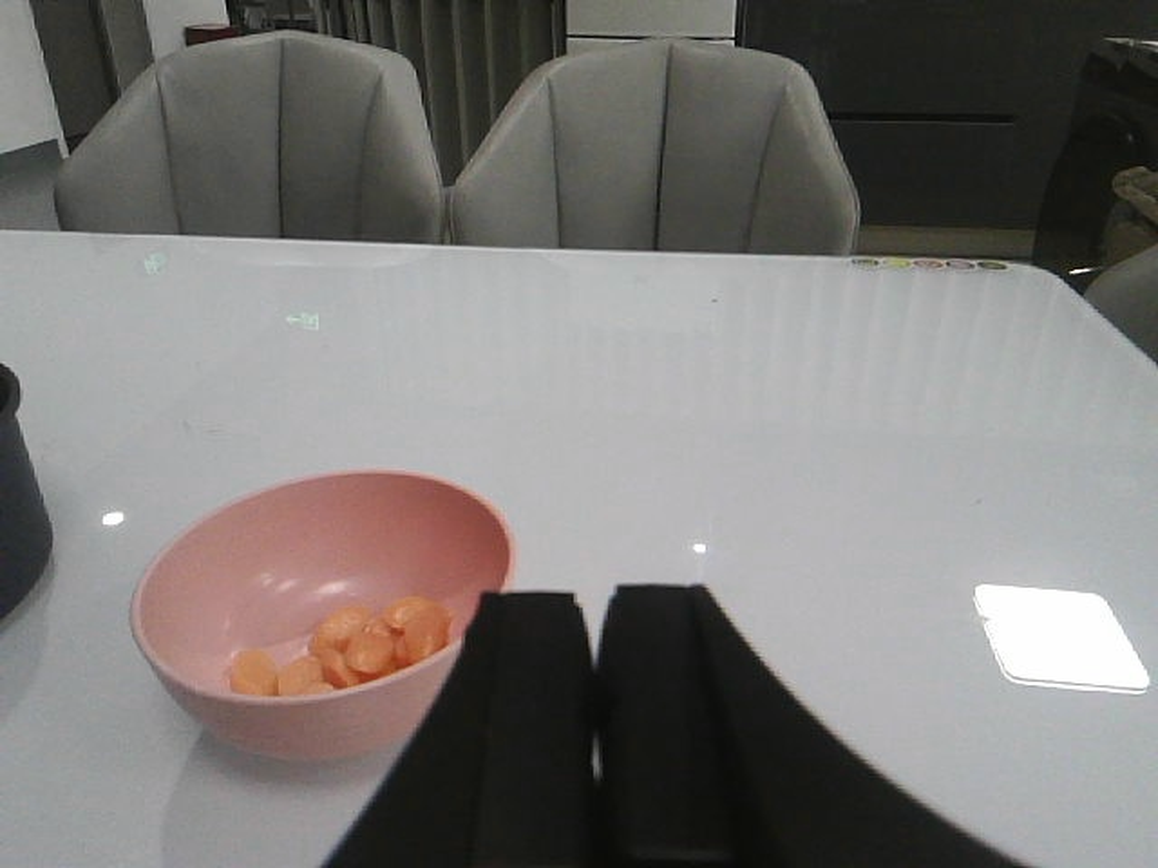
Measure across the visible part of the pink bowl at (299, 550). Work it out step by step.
Actual size ≈ 12.8 cm
Edges: (224, 739), (392, 473)
Apparent size = sqrt((392 - 224)^2 + (739 - 473)^2) = 315 px
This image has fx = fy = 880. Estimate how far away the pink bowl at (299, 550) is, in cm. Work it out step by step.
Depth = focal length * actual size / apparent size = 880 * 12.8 / 315 = 35.8 cm
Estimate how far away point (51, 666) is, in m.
0.365
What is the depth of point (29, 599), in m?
0.402
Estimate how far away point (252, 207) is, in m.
1.134
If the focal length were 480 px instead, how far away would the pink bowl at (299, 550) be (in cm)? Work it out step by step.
Depth = focal length * actual size / apparent size = 480 * 12.8 / 315 = 19.5 cm
